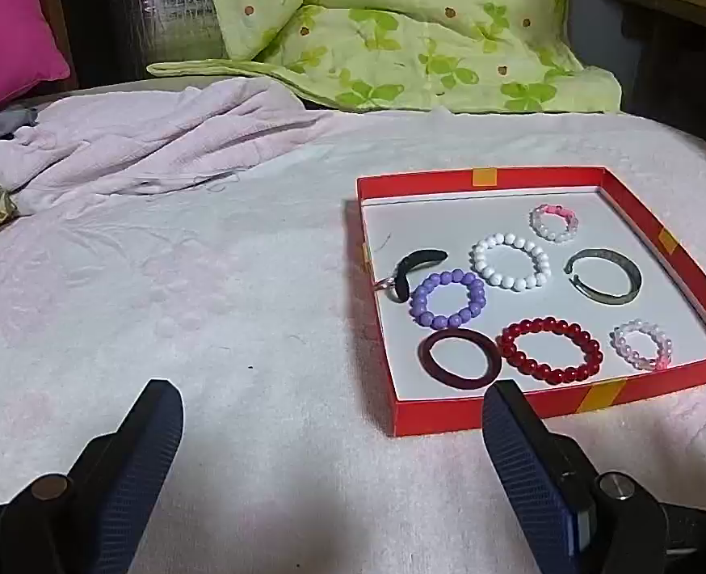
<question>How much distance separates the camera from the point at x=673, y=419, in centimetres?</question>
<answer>26 centimetres.</answer>
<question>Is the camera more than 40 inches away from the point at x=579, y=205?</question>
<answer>No.</answer>
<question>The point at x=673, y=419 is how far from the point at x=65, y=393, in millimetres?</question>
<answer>406 millimetres or so.</answer>
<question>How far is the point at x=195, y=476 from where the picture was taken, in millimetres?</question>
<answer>Maybe 257 millimetres.</answer>
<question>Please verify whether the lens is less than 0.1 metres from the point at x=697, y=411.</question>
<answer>No.</answer>
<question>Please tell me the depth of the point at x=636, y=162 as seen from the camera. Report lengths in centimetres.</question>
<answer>55 centimetres or so.</answer>
